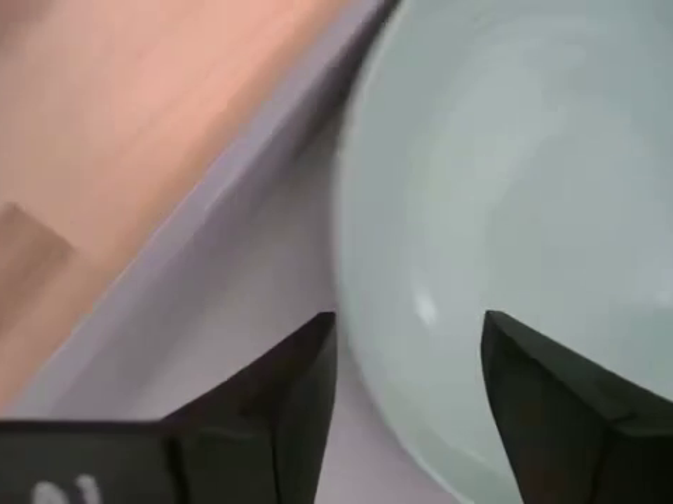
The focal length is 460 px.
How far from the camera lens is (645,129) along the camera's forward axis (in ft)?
0.681

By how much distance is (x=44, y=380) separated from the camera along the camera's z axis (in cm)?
12.4

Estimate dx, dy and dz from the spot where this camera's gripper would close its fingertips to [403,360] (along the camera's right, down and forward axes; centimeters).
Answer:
(0.6, 2.0, 5.4)

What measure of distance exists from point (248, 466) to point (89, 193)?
4.84 inches

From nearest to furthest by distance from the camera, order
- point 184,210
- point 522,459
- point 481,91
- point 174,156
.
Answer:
point 522,459 → point 184,210 → point 174,156 → point 481,91

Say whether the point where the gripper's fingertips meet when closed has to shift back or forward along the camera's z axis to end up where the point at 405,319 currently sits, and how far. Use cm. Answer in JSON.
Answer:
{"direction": "forward", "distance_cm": 5.6}

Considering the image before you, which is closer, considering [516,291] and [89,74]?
[89,74]

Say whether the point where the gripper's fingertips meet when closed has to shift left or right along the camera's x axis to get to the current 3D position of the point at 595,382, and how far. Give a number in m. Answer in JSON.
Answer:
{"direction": "right", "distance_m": 0.022}

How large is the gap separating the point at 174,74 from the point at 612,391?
152 millimetres

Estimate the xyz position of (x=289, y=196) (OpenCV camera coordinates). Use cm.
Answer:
(-1.6, -2.0, 16.4)

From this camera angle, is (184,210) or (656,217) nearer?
(184,210)

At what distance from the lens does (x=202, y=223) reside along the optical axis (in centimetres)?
13.3

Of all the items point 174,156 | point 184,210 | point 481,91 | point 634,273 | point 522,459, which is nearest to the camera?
point 522,459

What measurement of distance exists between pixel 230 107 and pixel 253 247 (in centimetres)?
4.8

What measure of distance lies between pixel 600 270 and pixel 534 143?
67 millimetres

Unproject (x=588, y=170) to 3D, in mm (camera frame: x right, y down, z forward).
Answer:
(114, -37, 197)

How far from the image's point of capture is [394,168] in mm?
159

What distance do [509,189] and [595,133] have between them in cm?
5.5

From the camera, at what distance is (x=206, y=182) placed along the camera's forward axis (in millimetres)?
132

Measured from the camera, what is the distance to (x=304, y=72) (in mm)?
144

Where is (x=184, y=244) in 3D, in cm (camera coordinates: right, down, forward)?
(-4.3, -0.2, 13.2)

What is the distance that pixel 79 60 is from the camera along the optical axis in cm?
14.9

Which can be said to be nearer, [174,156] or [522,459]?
[522,459]

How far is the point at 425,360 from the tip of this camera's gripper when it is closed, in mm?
67

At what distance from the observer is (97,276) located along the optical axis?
0.147m

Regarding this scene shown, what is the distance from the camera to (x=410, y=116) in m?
0.159

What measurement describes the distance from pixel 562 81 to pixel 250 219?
0.478ft
